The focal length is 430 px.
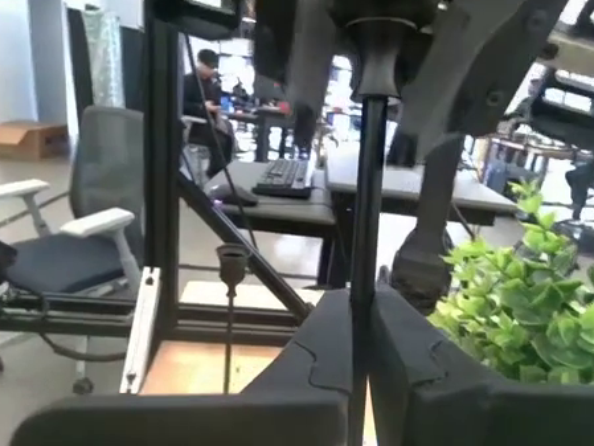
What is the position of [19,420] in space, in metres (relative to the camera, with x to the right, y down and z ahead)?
(-0.959, 0.682, 1.495)

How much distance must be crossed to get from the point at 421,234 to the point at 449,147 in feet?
0.400

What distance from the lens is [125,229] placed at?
164.9cm

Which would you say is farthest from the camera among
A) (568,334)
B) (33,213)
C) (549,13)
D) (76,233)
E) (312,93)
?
(33,213)

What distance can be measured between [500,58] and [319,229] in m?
0.889

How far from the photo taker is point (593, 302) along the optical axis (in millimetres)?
178

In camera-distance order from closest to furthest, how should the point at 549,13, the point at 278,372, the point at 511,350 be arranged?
the point at 278,372
the point at 549,13
the point at 511,350

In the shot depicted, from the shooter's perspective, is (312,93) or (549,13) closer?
(312,93)

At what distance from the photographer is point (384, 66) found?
9.1cm

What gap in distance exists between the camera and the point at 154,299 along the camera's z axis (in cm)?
54.6

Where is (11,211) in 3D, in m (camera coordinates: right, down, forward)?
(-2.213, -0.091, 3.394)

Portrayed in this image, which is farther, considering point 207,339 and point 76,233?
point 76,233

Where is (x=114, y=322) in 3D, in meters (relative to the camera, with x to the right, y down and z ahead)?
(-0.249, 0.136, 0.593)

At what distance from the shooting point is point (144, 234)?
1.805ft

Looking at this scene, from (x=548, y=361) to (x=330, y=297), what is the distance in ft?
0.454

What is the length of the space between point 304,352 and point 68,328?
623 millimetres

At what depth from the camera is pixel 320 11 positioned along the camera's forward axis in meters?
0.098

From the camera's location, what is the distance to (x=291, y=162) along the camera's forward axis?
1.502 m

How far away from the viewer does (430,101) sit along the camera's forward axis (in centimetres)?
9.3

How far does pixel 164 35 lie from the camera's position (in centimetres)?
48.0

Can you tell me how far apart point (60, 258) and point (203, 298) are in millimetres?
1196

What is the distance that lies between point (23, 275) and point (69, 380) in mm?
488

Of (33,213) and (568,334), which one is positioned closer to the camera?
(568,334)
